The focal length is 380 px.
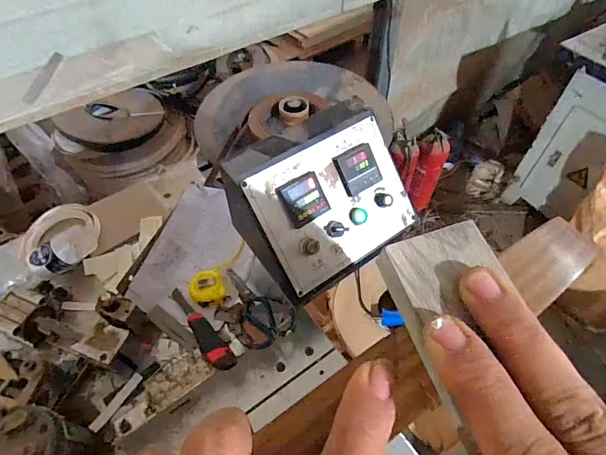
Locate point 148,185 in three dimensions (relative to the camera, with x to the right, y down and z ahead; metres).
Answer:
(-0.398, -0.109, 0.976)

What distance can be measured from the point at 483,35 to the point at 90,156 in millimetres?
1753

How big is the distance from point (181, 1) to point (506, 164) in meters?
1.876

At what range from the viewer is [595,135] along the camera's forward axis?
1.406m

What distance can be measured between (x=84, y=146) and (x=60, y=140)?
0.465 ft

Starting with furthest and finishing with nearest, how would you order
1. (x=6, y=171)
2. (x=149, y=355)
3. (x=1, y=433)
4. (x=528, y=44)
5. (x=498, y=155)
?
(x=498, y=155), (x=528, y=44), (x=6, y=171), (x=149, y=355), (x=1, y=433)

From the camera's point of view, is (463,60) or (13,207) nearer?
(13,207)

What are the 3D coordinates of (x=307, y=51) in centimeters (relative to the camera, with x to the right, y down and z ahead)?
(2.8, -113.9, 244.8)

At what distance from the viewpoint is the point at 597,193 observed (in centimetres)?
124.6

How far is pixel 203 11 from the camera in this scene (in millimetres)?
952

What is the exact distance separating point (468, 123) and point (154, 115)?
5.241ft

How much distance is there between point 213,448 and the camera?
11.3 centimetres

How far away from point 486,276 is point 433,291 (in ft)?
0.068

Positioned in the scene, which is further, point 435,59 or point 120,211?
point 435,59

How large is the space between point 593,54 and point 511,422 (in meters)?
1.591

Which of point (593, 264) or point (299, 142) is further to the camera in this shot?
point (593, 264)

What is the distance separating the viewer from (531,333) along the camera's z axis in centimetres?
13.0

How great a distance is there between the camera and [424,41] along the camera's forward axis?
1.487m

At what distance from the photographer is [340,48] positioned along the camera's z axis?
7.991 feet

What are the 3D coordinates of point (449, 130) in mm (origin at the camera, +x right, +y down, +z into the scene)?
(769, -508, 1984)

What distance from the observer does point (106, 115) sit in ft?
5.079

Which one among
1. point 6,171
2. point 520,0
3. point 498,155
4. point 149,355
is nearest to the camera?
point 149,355

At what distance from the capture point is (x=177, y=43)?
96.8 cm
